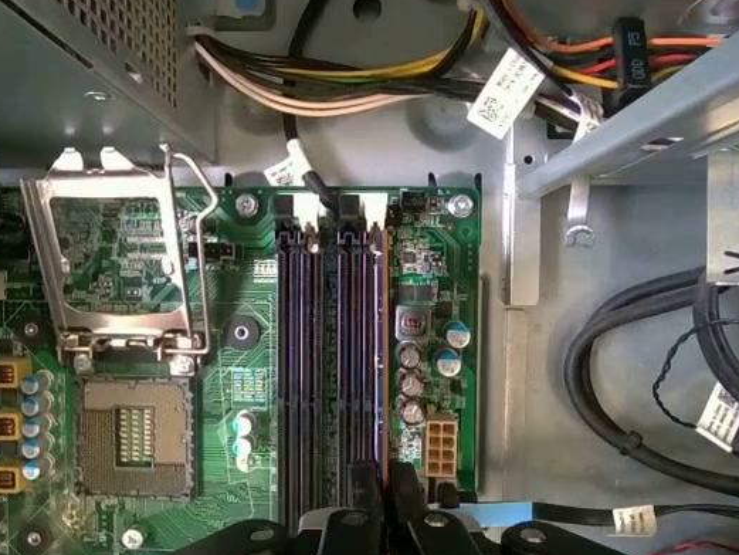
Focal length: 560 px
Q: Camera distance of point (x=433, y=20)?
A: 20.3 cm
Q: I'd like the distance from the camera to the empty processor socket @ (x=132, y=435).
A: 18.9 cm
Q: Depth to point (x=407, y=352), please.
A: 18.2 cm
Q: From the camera's point of view, is point (x=227, y=514) more than 10 cm away?
A: yes
